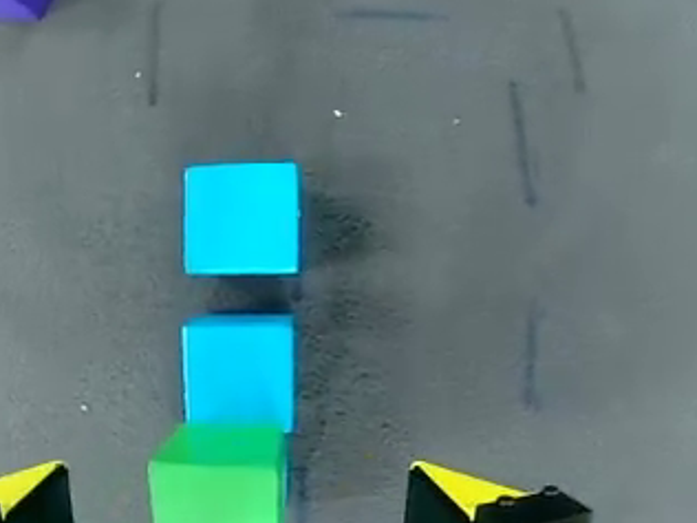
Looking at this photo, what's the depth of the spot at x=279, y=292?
Approximately 5.9 inches.

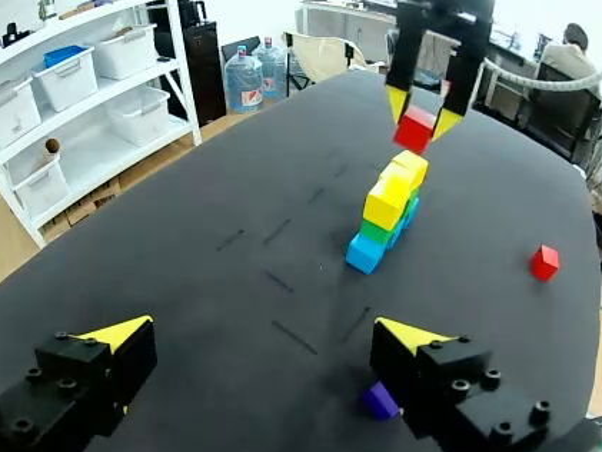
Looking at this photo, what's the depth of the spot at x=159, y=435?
Approximately 7.3 inches.

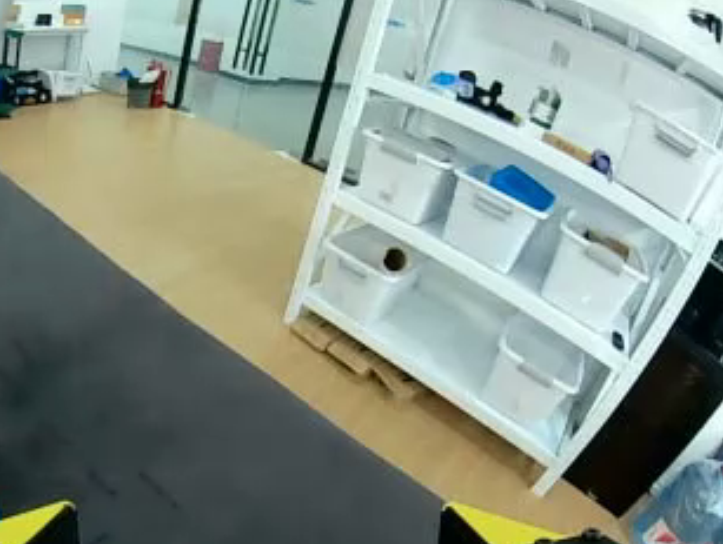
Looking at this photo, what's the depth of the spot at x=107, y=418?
Approximately 15.1 inches.

